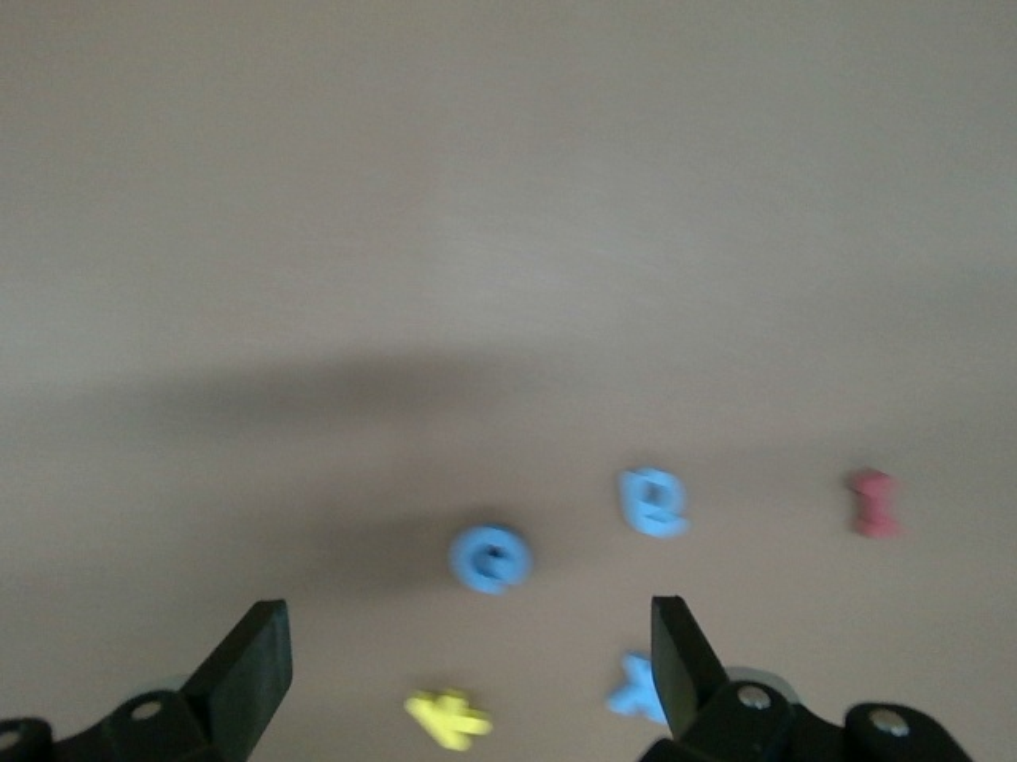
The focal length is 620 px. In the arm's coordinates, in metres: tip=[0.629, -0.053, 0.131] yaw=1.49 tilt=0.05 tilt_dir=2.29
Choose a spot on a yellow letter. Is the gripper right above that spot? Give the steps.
Yellow letter: pixel (447, 719)
Spot straight below the gripper: (477, 483)
Gap right in the image ~ -0.017 m
Gap up in the image ~ -0.119 m
Image right, in the arm's axes = (cos(yaw), sin(yaw)) = (cos(1.49), sin(1.49)) = (0.081, 0.997)
Image up, in the arm's axes = (-sin(yaw), cos(yaw)) = (-0.997, 0.081)
Move = gap right * image right + gap up * image up = -0.017 * (0.081, 0.997) + (-0.119) * (-0.997, 0.081) = (0.117, -0.027) m
New position = tip + move = (0.629, -0.053) + (0.117, -0.027) = (0.746, -0.080) m
Distance to move = sqrt(0.117**2 + (-0.027)**2) = 0.120 m
Lined up (within 0.02 m)? 0.120 >= 0.02, so no
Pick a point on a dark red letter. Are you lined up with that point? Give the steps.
Dark red letter: pixel (873, 502)
Spot straight below the gripper: (477, 483)
Gap right in the image ~ 0.200 m
Gap up in the image ~ -0.015 m
Image right, in the arm's axes = (cos(yaw), sin(yaw)) = (cos(1.49), sin(1.49)) = (0.081, 0.997)
Image up, in the arm's axes = (-sin(yaw), cos(yaw)) = (-0.997, 0.081)
Move = gap right * image right + gap up * image up = 0.200 * (0.081, 0.997) + (-0.015) * (-0.997, 0.081) = (0.031, 0.198) m
New position = tip + move = (0.629, -0.053) + (0.031, 0.198) = (0.660, 0.145) m
Distance to move = sqrt(0.031**2 + 0.198**2) = 0.200 m
Lined up (within 0.02 m)? 0.200 >= 0.02, so no
